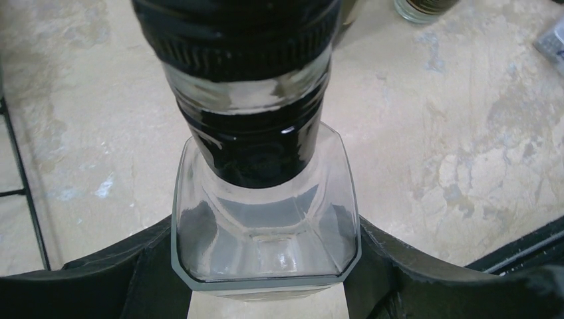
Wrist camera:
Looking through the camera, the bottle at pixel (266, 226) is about 105mm away.
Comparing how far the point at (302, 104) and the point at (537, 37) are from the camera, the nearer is the point at (302, 104).
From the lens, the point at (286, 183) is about 100mm away.
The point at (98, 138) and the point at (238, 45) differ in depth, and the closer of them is the point at (238, 45).
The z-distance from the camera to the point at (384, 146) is 352mm.
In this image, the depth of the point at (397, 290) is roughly 66mm.
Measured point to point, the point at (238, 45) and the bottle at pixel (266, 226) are 69mm apart.
